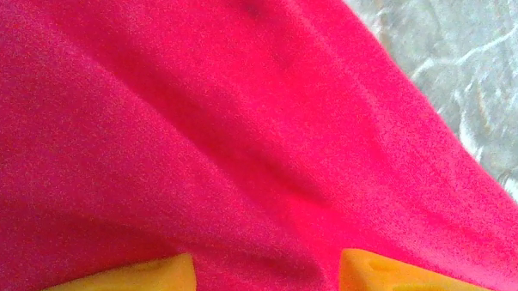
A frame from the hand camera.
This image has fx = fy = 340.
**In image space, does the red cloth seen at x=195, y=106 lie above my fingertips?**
Yes.

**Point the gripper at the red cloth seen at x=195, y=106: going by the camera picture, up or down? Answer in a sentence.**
The answer is up.

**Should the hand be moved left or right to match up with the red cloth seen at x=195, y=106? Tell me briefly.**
Easy: left.

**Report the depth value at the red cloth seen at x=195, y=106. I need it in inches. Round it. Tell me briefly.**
About 3 inches from the camera.

